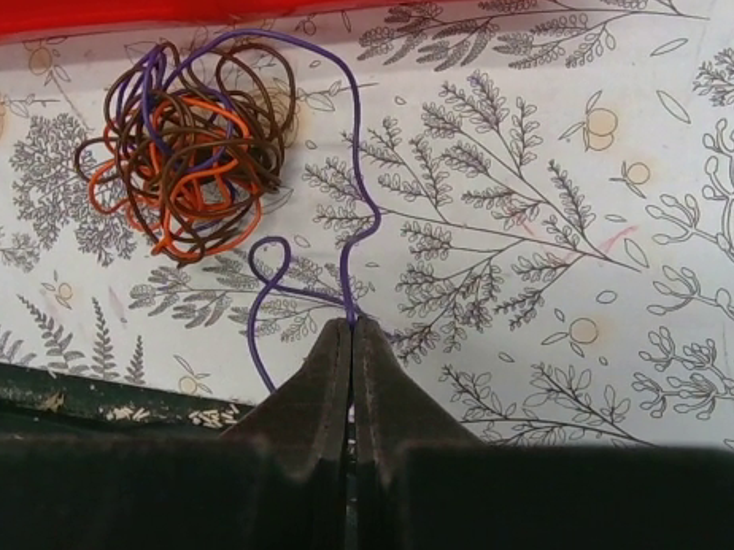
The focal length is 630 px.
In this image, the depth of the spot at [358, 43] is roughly 22 cm.
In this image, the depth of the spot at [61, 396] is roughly 31 cm.
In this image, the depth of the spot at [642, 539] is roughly 3 cm.
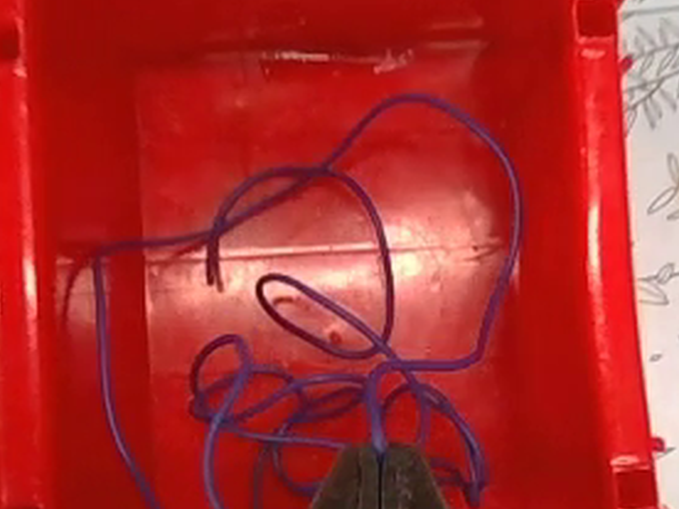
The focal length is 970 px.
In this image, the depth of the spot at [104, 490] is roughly 21 cm.
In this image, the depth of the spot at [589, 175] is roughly 18 cm.
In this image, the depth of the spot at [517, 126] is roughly 23 cm.
